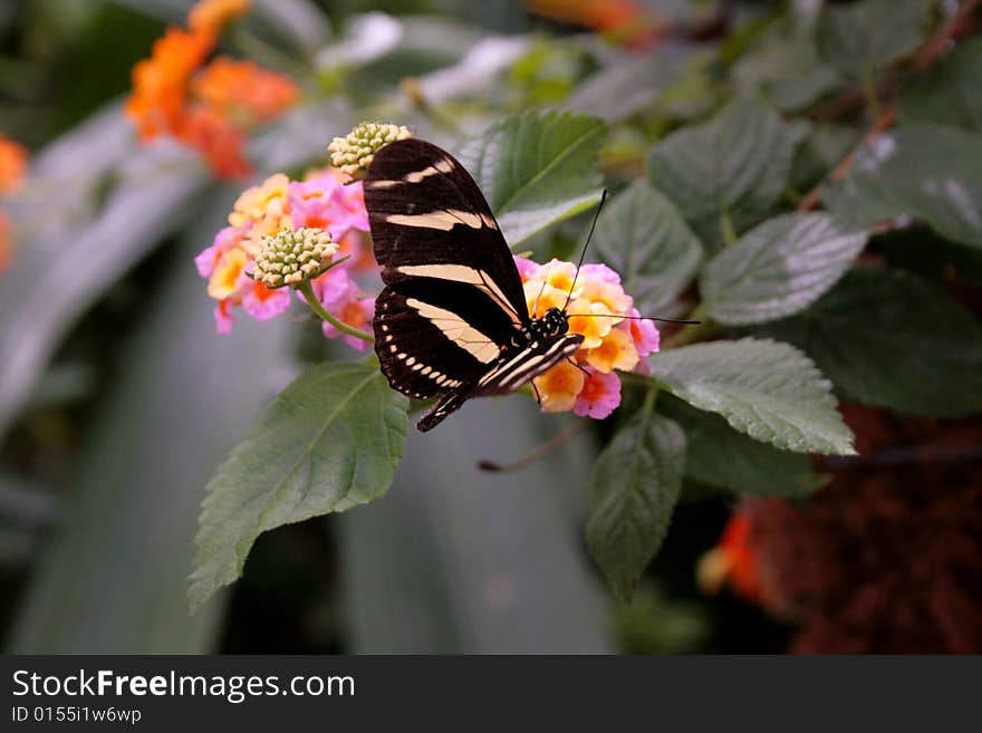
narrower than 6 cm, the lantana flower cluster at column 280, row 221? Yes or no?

yes

